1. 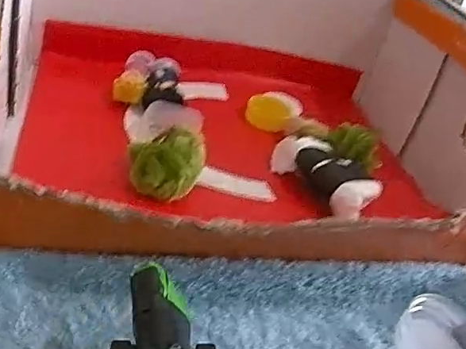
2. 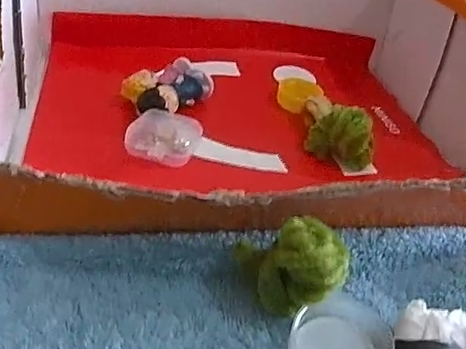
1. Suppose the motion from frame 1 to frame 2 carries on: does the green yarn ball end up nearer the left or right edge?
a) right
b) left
a) right
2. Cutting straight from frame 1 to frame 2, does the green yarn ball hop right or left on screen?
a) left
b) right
b) right
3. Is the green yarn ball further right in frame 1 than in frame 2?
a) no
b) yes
a) no
